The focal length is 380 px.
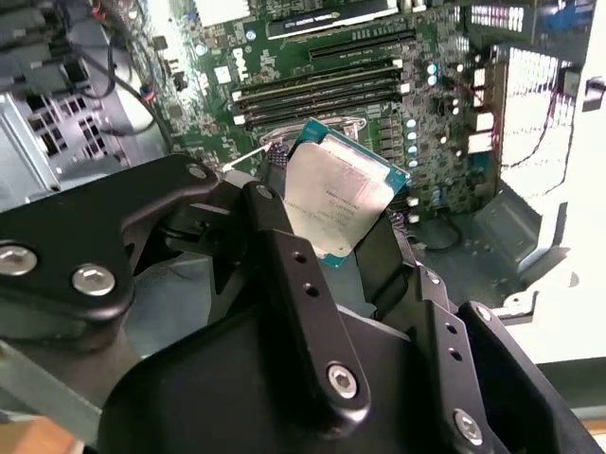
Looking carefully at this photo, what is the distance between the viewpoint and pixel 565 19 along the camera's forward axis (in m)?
0.201

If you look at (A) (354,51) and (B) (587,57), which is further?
(A) (354,51)

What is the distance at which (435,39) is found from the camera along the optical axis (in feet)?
1.038

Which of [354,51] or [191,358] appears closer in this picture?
[191,358]

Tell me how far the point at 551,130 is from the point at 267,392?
258 mm

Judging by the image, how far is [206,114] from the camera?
35.2 cm

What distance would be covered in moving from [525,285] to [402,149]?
164 mm

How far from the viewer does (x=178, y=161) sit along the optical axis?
10.4 centimetres

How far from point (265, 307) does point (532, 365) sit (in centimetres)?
7.2

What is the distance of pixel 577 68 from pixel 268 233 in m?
0.204

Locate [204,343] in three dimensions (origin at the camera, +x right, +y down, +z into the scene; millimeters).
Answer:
(-17, 21, 65)

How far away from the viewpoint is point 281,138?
1.178 feet

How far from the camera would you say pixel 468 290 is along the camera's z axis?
30.1 centimetres

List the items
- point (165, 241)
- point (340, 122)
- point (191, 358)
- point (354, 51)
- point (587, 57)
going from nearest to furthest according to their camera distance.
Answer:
point (191, 358), point (165, 241), point (587, 57), point (354, 51), point (340, 122)

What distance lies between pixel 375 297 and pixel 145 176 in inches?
3.35

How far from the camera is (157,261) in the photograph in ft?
0.325

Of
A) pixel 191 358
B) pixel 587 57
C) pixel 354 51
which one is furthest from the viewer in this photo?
pixel 354 51

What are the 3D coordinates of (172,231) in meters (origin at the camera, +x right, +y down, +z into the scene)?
(-0.034, 0.002, 0.100)

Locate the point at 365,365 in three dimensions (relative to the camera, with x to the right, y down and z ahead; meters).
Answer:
(0.013, 0.029, 0.076)

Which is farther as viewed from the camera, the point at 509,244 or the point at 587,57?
the point at 509,244

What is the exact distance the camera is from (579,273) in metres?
0.268

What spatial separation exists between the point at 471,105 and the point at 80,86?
325 millimetres

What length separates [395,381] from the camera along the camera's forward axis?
0.251ft
